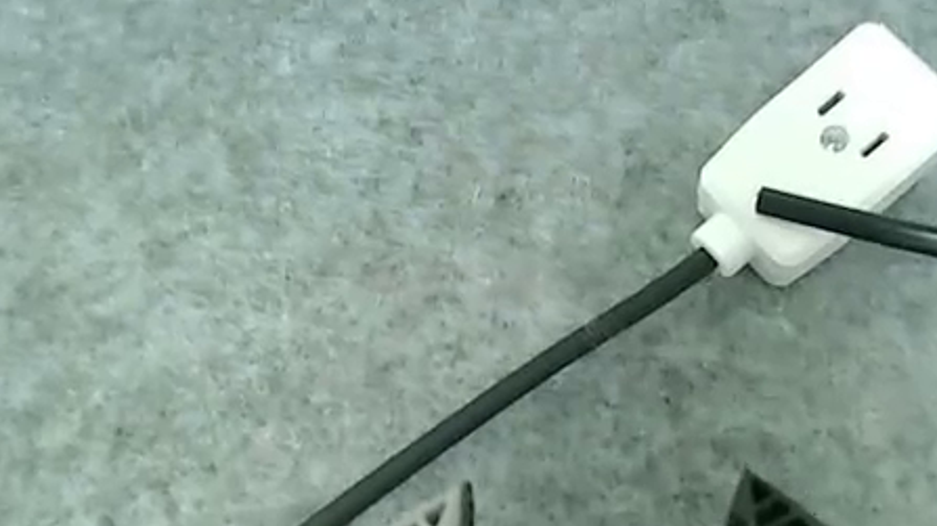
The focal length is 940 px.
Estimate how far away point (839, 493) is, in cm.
18.5
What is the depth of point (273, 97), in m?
0.203
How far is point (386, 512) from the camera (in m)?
0.176
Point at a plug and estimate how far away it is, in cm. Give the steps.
Pixel: (856, 128)
Edges: (712, 254), (927, 67)
Apparent span = √((927 − 712)² + (254 − 67)²) = 285 px
Physical span ≈ 5.6 cm
Distance = focal length × physical span / apparent span = 940 × 5.6 / 285 = 18.5 cm
